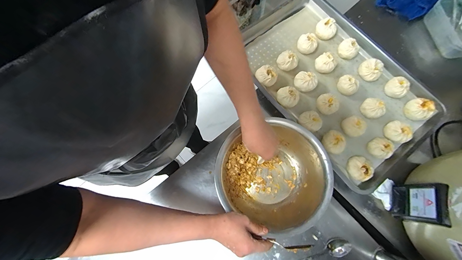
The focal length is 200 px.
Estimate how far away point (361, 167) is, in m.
0.522
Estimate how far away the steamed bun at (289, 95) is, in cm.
60.2
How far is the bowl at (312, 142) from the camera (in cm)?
52.0
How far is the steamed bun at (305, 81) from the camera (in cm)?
61.8
